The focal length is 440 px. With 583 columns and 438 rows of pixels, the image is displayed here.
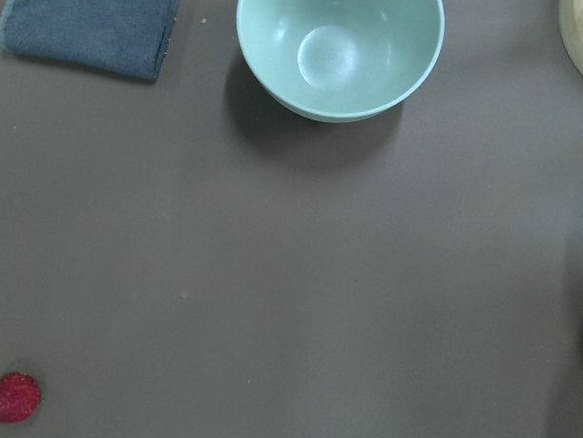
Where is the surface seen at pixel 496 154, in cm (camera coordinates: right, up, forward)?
(15.5, 4.9, 33.1)

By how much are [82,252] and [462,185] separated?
285 millimetres

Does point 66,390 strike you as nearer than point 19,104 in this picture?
Yes

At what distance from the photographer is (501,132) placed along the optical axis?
333 mm

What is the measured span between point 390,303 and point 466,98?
0.168 m

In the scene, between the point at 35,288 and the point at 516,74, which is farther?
the point at 516,74

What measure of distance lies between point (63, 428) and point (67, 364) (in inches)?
1.72

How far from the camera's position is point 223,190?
327 millimetres

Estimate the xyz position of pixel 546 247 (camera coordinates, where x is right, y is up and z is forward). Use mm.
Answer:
(188, -21, 323)

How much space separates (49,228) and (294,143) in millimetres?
191

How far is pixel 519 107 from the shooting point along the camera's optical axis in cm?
33.5

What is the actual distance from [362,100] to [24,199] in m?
0.260

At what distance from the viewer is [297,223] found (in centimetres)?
32.4

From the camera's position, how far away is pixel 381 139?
0.332m

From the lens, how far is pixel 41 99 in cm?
33.4

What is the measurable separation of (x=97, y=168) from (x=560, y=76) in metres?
0.362

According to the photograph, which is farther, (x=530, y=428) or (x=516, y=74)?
(x=516, y=74)

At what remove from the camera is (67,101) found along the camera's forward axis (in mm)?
334

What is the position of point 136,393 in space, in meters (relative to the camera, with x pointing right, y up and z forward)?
(-0.109, -0.123, 0.309)

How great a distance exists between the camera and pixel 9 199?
1.065ft

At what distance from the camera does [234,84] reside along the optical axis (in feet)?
1.104
